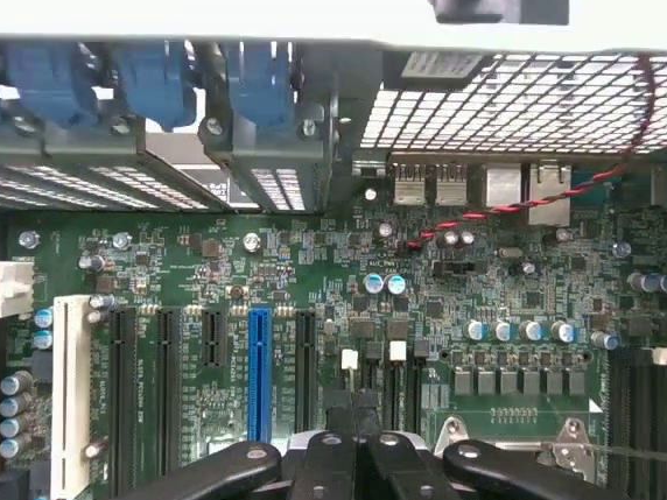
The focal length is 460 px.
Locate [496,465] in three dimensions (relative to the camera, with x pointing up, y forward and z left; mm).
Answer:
(-46, 95, -34)

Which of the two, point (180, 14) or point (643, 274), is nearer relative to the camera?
point (180, 14)

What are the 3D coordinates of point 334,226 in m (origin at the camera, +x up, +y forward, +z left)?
(0.011, 0.210, 0.000)

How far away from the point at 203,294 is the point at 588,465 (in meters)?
0.19

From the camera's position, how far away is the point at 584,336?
0.21 metres

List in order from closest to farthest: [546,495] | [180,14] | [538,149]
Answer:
[180,14]
[546,495]
[538,149]

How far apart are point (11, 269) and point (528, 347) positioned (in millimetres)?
228

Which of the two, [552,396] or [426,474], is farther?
[552,396]

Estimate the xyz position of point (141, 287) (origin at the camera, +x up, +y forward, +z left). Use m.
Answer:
(-0.017, 0.205, 0.086)

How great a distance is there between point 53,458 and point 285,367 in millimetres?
104

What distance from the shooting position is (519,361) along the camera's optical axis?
208 millimetres

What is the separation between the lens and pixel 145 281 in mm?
206

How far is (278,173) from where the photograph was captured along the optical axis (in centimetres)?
12.2

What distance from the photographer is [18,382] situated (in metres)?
0.20

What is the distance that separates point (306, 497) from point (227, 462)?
23 mm

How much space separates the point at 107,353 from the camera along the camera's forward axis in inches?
8.05

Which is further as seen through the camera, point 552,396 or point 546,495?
point 552,396

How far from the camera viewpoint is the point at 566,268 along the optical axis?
0.21m

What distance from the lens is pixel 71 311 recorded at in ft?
0.63

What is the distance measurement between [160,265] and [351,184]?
3.67 inches

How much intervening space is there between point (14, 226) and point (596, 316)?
26.8cm

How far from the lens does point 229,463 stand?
9.4cm

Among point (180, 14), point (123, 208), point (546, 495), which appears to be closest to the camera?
point (180, 14)
